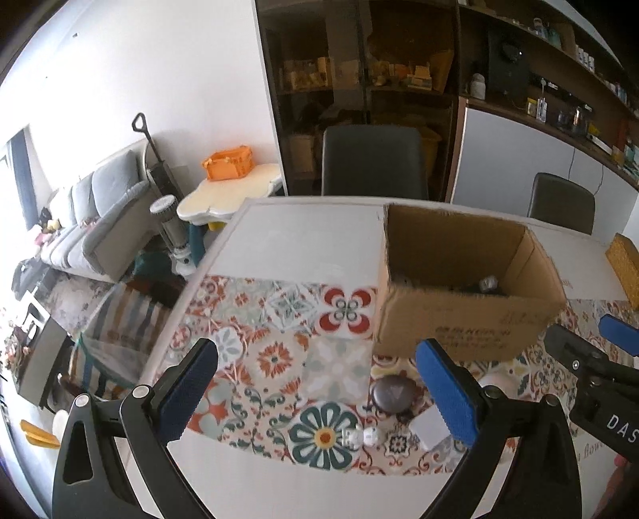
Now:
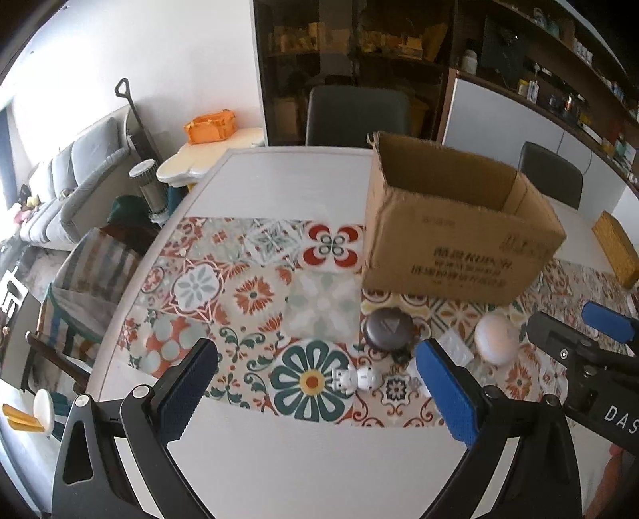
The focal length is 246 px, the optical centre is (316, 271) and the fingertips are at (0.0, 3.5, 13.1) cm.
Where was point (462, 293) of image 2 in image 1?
[465, 356]
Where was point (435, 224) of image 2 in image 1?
[435, 311]
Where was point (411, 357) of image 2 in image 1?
[413, 416]
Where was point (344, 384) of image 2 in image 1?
[352, 441]
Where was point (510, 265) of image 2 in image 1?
[510, 333]
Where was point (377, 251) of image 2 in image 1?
[383, 332]
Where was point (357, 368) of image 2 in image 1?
[364, 427]
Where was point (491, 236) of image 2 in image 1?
[489, 315]
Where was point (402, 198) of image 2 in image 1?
[404, 293]
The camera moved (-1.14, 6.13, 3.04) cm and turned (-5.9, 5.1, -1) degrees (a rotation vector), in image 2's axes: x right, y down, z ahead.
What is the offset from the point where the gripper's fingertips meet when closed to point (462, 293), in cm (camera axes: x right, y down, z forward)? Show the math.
Match in image 1: (465, 356)
Lens distortion: too large to triangulate
Estimated depth ~ 27.7 cm
Right of the camera ~ 18.8 cm
Down from the camera ~ 2.9 cm
Offset = (right, down, depth) - fingertips = (18.8, 2.9, 27.7) - (0.0, 3.5, 13.1) = (18.8, -0.6, 14.6) cm
Between the fingers? no
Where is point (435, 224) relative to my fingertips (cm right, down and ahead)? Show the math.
Match in image 1: (435, 311)
Lens distortion: too large to triangulate
Estimated depth ~ 20.5 cm
Right of the camera ~ 10.9 cm
Down from the camera ~ -4.3 cm
Offset = (right, down, depth) - fingertips = (10.9, -4.3, 20.5) - (0.0, 3.5, 13.1) = (10.9, -7.8, 7.4) cm
Between the fingers? no
